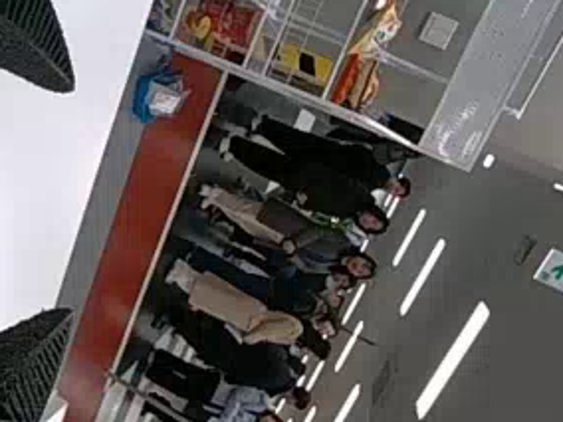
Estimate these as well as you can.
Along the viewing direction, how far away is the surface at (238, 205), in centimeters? 385.7 cm
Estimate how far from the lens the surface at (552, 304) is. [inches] 124.3 in
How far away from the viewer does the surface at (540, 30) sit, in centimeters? 144.6 cm
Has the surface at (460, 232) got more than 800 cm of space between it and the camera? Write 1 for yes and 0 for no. 0
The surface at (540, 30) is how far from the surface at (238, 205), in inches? 108.6 in
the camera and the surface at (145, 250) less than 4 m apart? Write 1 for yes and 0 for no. 1
